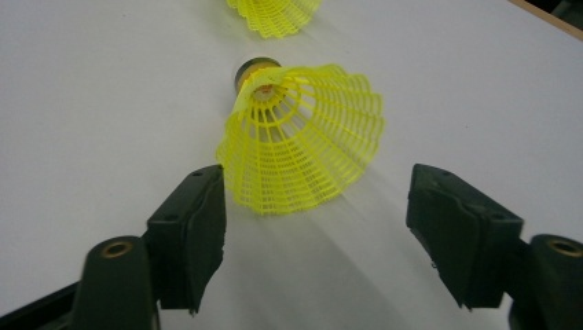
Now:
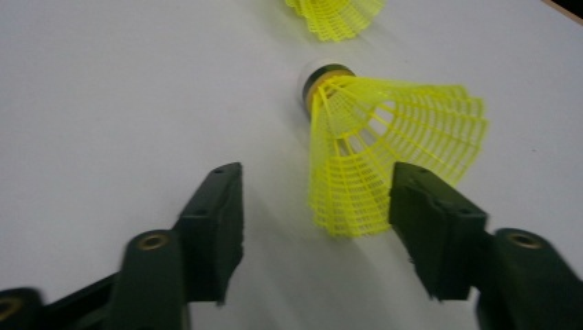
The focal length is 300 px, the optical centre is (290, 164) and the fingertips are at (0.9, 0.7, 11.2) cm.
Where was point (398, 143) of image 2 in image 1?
[323, 125]
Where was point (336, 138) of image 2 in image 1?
[268, 125]
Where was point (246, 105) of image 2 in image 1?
[187, 101]
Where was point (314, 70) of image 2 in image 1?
[241, 64]
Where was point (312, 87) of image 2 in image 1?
[240, 80]
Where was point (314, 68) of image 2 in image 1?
[242, 62]
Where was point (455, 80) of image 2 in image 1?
[395, 66]
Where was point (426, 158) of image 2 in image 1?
[347, 136]
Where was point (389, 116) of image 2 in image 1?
[312, 100]
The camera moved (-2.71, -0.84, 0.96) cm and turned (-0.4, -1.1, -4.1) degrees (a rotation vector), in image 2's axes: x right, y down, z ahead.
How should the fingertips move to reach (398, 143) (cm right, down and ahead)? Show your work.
Match in image 1: (323, 125)
Lens distortion: small
Without the rotation = (323, 125) rotated by (0.4, 1.1, 4.1) degrees = (332, 125)
Shift in x = 332 − 398 = -66 px
Pixels from centre = 332 − 290 = 42 px
Depth = (focal length × move right − pixels from centre × move ahead) / shift = (300 × (-2.71) − 42 × 0.96) / (-66) = (-813 − 40.32) / (-66) = -853.32 / (-66) = 12.9 cm
Right of the camera = (x − centre x) × depth / focal length = (398 − 290) × 12.9 / 300 = 4.6 cm
Down from the camera = (y − centre y) × depth / focal length = (143 − 164) × 12.9 / 300 = -0.9 cm
Offset = (right, down, depth) − fingertips = (4.6, -0.9, 12.9) − (0.9, 0.7, 11.2) = (3.7, -1.6, 1.7) cm
Would the fingertips close on that exact spot? no
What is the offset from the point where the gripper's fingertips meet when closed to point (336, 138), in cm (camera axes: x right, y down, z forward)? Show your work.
Match in image 1: (268, 125)
Lens distortion: small
Without the rotation = (268, 125) rotated by (0.4, 1.1, 4.1) degrees = (277, 122)
Shift in x = 277 − 336 = -59 px
Pixels from centre = 277 − 290 = -13 px
Depth = (focal length × move right − pixels from centre × move ahead) / shift = (300 × (-2.71) − (-13) × 0.96) / (-59) = (-813 − (-12.48)) / (-59) = -800.52 / (-59) = 13.6 cm
Right of the camera = (x − centre x) × depth / focal length = (336 − 290) × 13.6 / 300 = 2.1 cm
Down from the camera = (y − centre y) × depth / focal length = (138 − 164) × 13.6 / 300 = -1.2 cm
Offset = (right, down, depth) − fingertips = (2.1, -1.2, 13.6) − (0.9, 0.7, 11.2) = (1.2, -1.9, 2.4) cm
Would the fingertips close on that exact spot? no
